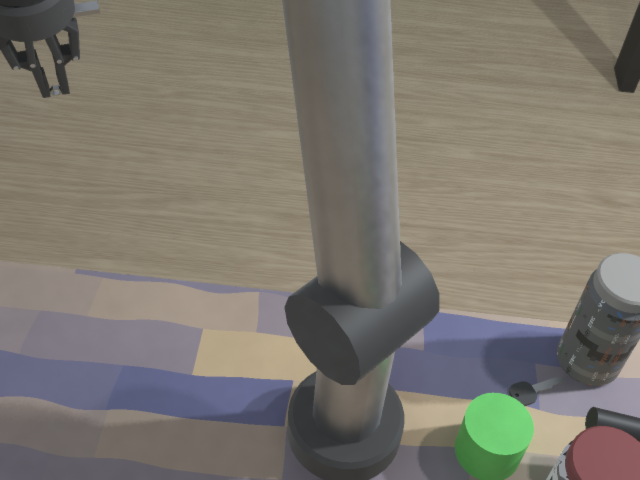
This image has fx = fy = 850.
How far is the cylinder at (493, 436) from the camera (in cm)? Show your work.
Real size ≈ 5.4 cm
Opposite edges: (462, 421), (524, 452)
Size in pixels = √((524 − 462)² + (452 − 421)²) = 69 px
Distance from the camera = focal length × real size / size in pixels = 850 × 5.4 / 69 = 66.5 cm
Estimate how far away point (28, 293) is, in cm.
82.4
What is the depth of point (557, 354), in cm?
80.0
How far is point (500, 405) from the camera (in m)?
0.714
